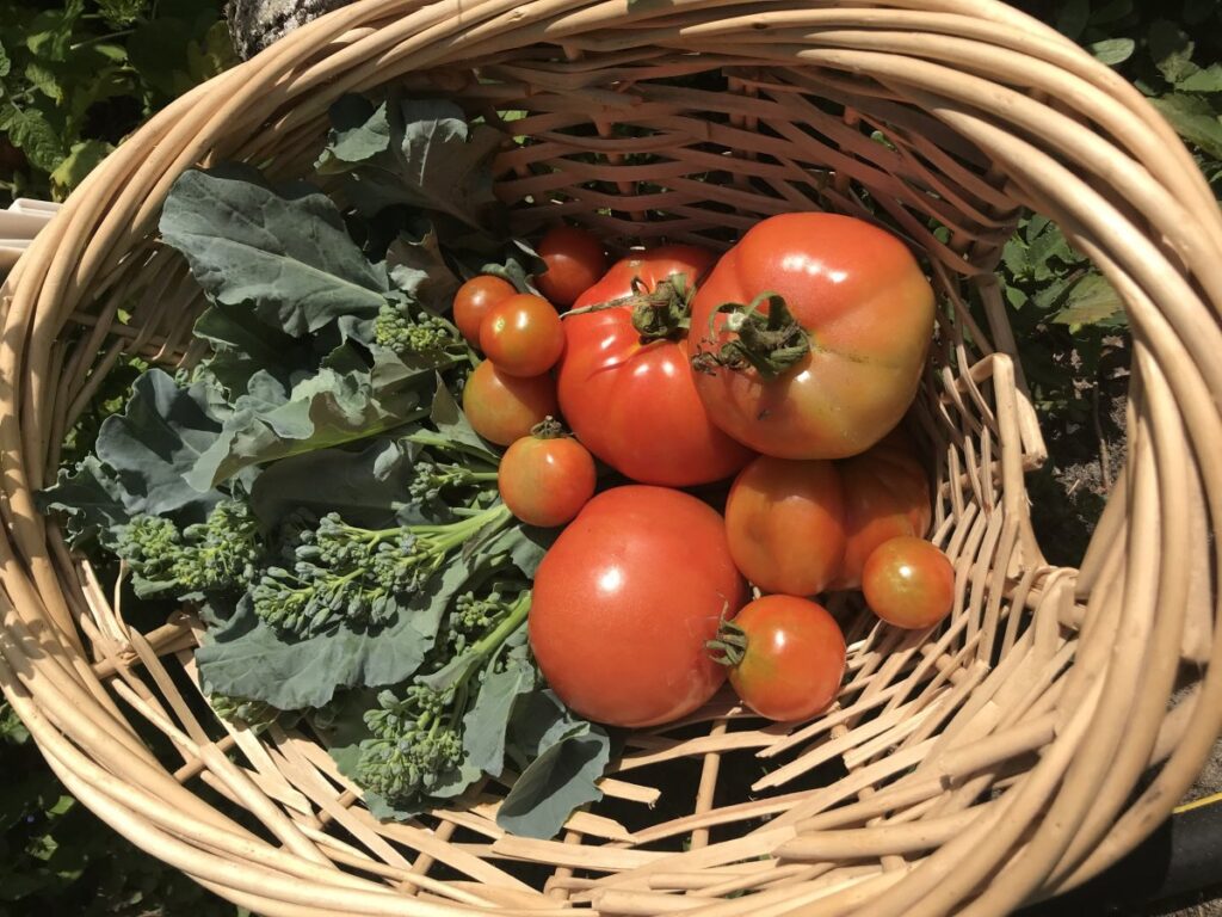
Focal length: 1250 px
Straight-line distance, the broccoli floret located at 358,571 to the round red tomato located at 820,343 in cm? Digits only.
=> 18.0
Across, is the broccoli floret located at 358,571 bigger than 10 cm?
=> nope
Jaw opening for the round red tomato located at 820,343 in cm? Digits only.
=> 8.1
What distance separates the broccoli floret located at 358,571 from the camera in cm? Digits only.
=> 44.4
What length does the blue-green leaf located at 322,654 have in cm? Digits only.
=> 9.8
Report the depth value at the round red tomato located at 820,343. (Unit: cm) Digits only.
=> 39.9
